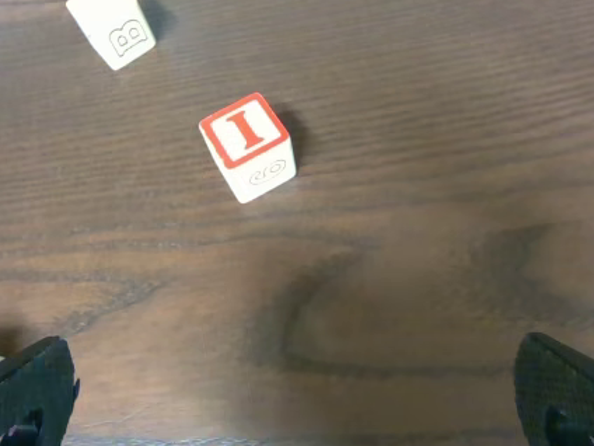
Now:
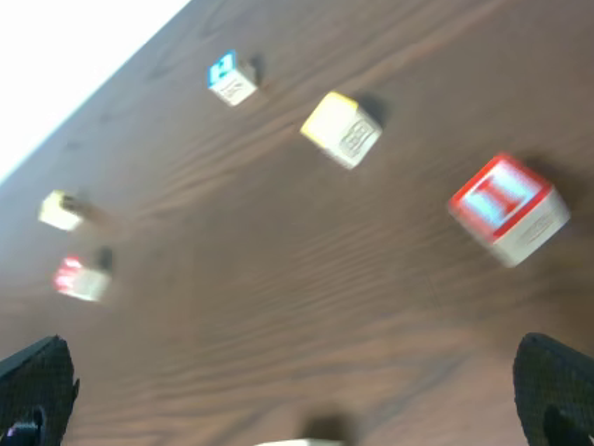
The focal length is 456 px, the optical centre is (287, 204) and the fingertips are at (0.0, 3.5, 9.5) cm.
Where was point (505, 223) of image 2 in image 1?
[243, 156]
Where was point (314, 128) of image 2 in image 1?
[79, 7]
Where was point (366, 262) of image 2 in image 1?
[98, 170]
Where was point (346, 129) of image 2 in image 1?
[117, 23]
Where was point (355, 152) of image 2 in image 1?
[122, 52]
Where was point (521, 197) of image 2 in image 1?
[263, 136]
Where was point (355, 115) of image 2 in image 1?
[131, 12]
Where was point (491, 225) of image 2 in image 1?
[230, 154]
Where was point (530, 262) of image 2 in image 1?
[257, 202]
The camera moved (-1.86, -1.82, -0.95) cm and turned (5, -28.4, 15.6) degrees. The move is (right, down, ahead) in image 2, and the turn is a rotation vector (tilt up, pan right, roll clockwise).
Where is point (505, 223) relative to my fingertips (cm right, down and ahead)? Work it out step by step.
Same point in image 1: (243, 156)
Lens distortion: small
Corrected for the turn = (243, 156) rotated by (-5, 28.4, -15.6) degrees = (469, 176)
Shift in y = 176 − 223 = -47 px
Pixels from centre = 176 − 204 = -28 px
Depth = (focal length × move down − pixels from centre × move ahead) ÷ shift = (456 × (-1.82) − (-28) × (-0.95)) ÷ (-47) = (-829.92 − 26.6) ÷ (-47) = -856.52 ÷ (-47) = 18.2 cm
Right of the camera = (x − centre x) × depth ÷ focal length = (505 − 287) × 18.2 ÷ 456 = 8.7 cm
Down from the camera = (y − centre y) × depth ÷ focal length = (223 − 204) × 18.2 ÷ 456 = 0.8 cm
From the fingertips = (right, down, depth) − fingertips = (8.7, 0.8, 18.2) − (0.0, 3.5, 9.5) = (8.7, -2.7, 8.7) cm
Would the fingertips close on that exact spot? no
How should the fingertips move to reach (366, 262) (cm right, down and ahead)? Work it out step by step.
Same point in image 1: (98, 170)
Lens distortion: small
Corrected for the turn = (98, 170) rotated by (-5, 28.4, -15.6) degrees = (335, 230)
Shift in y = 230 − 262 = -32 px
Pixels from centre = 230 − 204 = 26 px
Depth = (focal length × move down − pixels from centre × move ahead) ÷ shift = (456 × (-1.82) − 26 × (-0.95)) ÷ (-32) = (-829.92 − (-24.7)) ÷ (-32) = -805.22 ÷ (-32) = 25.2 cm
Right of the camera = (x − centre x) × depth ÷ focal length = (366 − 287) × 25.2 ÷ 456 = 4.4 cm
Down from the camera = (y − centre y) × depth ÷ focal length = (262 − 204) × 25.2 ÷ 456 = 3.2 cm
From the fingertips = (right, down, depth) − fingertips = (4.4, 3.2, 25.2) − (0.0, 3.5, 9.5) = (4.4, -0.3, 15.7) cm
Would the fingertips close on that exact spot? no
